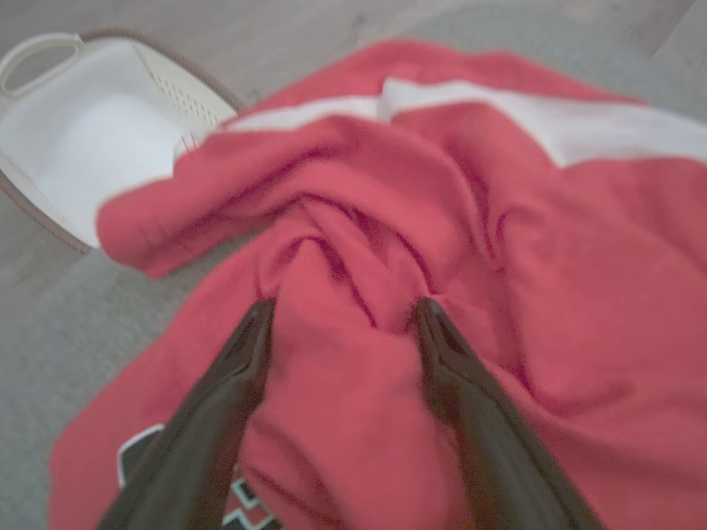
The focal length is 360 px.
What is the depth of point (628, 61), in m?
0.19
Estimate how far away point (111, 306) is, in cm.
12.5
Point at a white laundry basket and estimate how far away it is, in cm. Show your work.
Location: (74, 137)
Edges: (7, 194), (162, 45)
Size in pixels = √((162 - 7)² + (194 - 45)²) = 215 px
Real size ≈ 23.1 cm
Depth = focal length × real size / size in pixels = 360 × 23.1 / 215 = 38.7 cm
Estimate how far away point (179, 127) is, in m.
0.44
